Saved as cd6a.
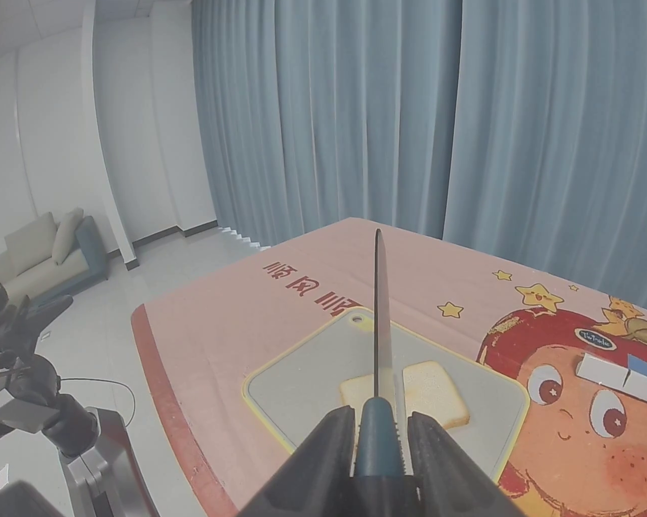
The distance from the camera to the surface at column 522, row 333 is 27.0 cm.
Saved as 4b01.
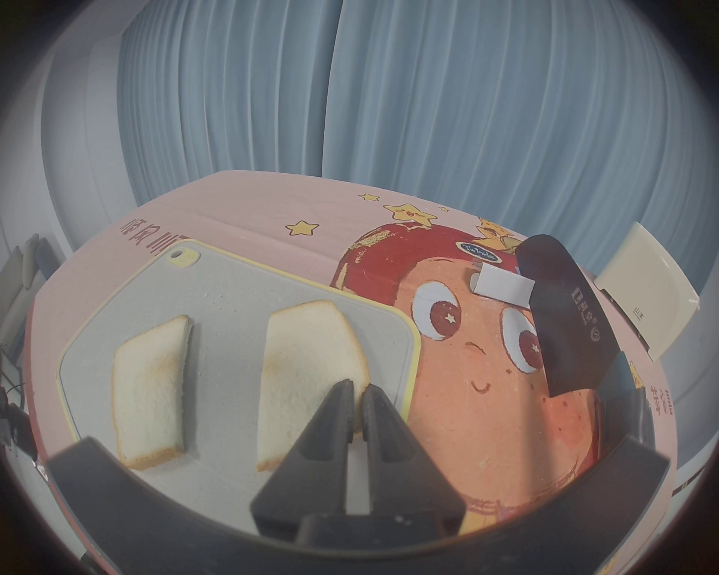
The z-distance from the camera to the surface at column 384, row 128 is 62.3 cm.
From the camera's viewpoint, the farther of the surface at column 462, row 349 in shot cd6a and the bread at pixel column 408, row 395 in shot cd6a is the surface at column 462, row 349 in shot cd6a.
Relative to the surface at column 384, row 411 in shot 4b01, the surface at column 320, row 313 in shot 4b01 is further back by 4.8 cm.
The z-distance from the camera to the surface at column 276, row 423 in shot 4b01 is 7.2 cm.
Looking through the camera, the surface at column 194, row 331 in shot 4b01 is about 9.9 cm away.
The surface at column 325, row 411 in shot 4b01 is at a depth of 6.6 cm.
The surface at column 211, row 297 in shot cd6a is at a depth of 44.6 cm.
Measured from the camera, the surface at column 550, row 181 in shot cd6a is 65.8 cm away.
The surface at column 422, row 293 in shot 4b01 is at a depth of 15.4 cm.
